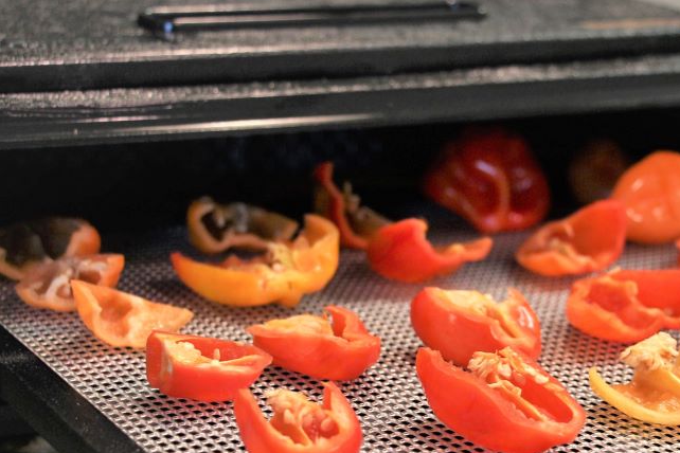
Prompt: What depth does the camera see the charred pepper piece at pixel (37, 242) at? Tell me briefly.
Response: Its depth is about 0.926 m.

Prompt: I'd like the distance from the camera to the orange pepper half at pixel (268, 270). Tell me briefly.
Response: Maybe 0.908 m.

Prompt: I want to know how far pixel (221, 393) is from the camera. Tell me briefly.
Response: Approximately 0.808 m.

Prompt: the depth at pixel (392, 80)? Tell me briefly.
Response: Looks like 0.929 m.

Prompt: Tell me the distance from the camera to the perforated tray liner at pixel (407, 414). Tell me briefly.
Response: It's 0.813 m away.

